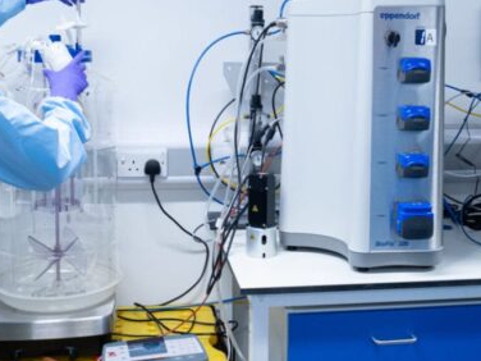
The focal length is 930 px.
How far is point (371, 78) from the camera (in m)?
2.012
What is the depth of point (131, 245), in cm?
251.6
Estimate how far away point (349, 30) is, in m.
2.035
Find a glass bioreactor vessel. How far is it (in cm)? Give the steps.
Location: (63, 214)
Endpoints: (55, 35), (58, 311)
Size in pixels = √((58 - 55)² + (311 - 35)²) = 276 px
True size ≈ 71.0 cm
Depth = focal length × true size / size in pixels = 930 × 71.0 / 276 = 239.2 cm
